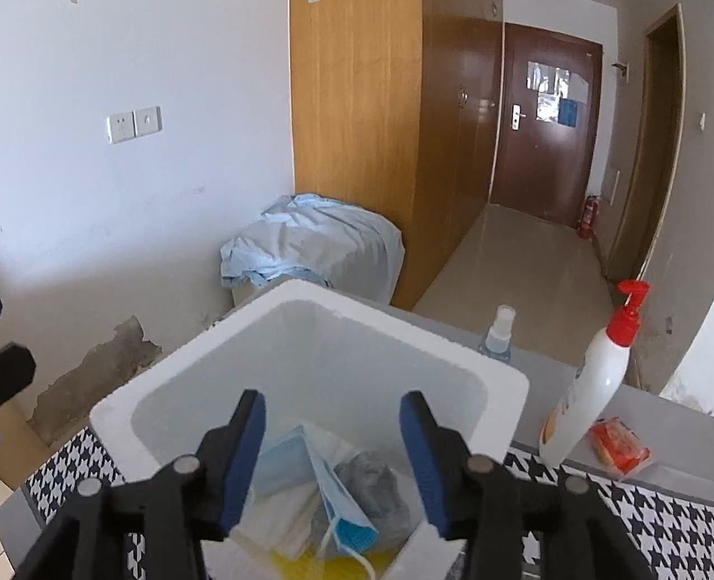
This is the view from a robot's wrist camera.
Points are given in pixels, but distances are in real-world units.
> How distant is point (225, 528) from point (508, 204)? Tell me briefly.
About 3.85 m, straight-line.
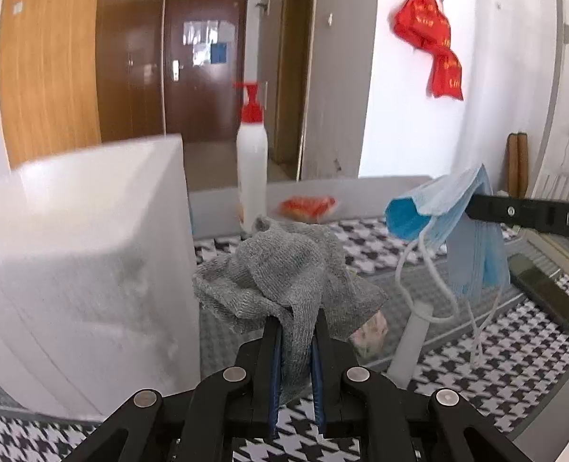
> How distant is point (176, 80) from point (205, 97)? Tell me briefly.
About 0.45 m, straight-line.
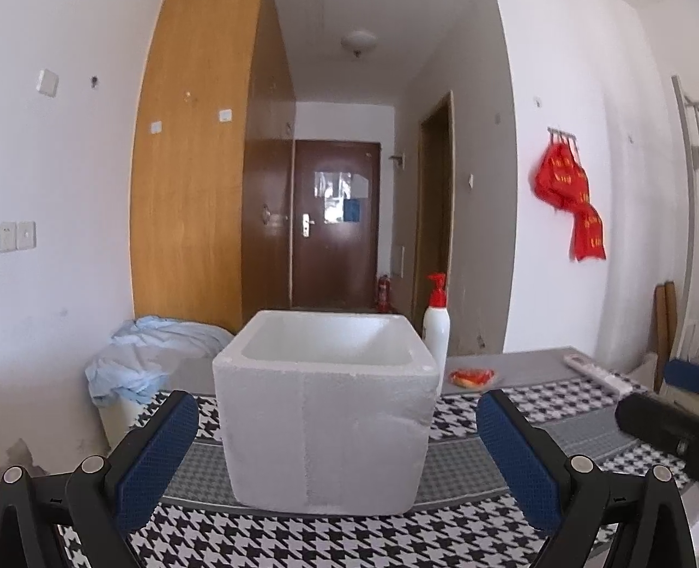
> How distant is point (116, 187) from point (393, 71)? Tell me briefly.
About 2.69 m, straight-line.
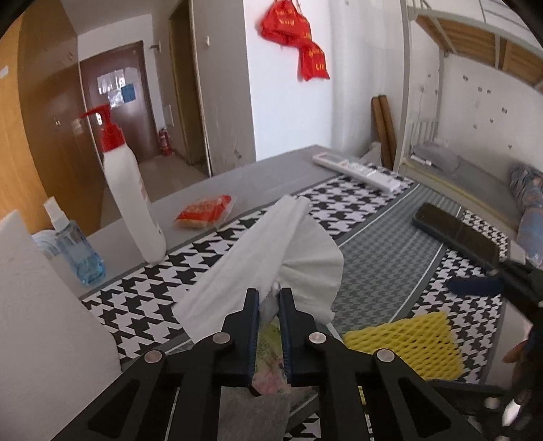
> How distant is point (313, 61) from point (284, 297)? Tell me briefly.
About 1.51 m, straight-line.
